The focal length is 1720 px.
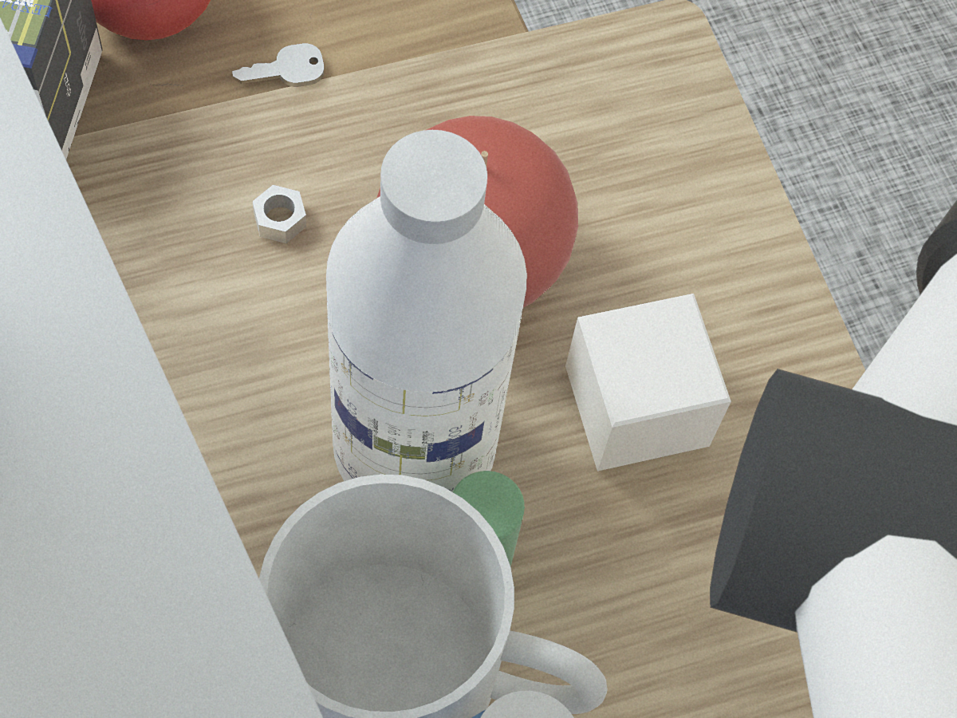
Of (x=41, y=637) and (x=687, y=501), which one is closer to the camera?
(x=41, y=637)

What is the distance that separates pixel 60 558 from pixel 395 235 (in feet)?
0.78

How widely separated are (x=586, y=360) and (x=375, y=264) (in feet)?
0.49

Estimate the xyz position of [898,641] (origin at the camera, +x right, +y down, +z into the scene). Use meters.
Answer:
(0.078, 0.052, 0.319)

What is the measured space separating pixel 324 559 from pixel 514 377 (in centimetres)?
11.5

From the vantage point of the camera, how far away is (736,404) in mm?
677

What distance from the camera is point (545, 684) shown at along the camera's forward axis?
598mm

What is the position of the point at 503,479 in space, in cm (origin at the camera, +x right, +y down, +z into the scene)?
(0.9, 4.2, 59.5)

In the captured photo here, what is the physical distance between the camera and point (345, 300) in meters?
0.53

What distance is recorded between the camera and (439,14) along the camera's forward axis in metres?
0.75

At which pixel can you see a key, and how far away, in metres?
(287, 67), 0.727 metres

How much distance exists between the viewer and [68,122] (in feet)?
2.29

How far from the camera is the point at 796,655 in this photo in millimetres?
635

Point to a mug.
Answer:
[407,606]

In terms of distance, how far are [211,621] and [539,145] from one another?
0.40m

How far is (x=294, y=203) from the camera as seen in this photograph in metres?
0.69

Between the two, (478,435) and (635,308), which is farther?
(635,308)

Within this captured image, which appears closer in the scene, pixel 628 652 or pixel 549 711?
pixel 549 711

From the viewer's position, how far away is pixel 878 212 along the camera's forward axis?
1.80 m
